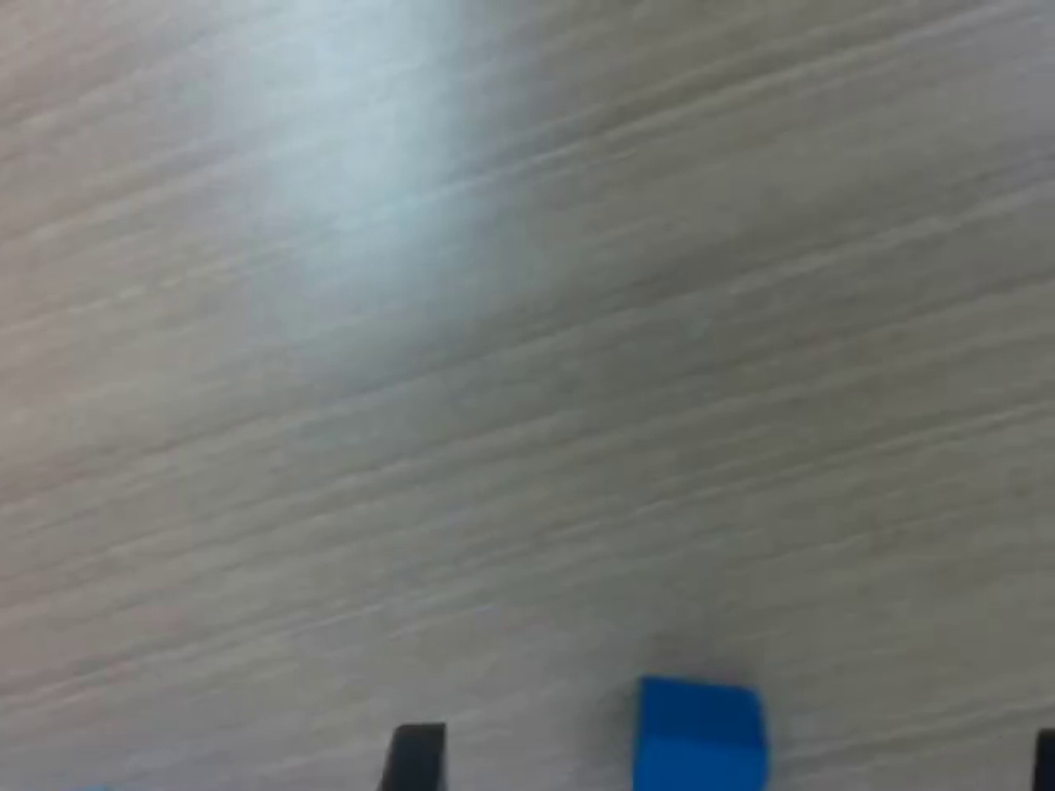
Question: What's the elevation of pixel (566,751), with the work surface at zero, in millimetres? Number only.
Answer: 0

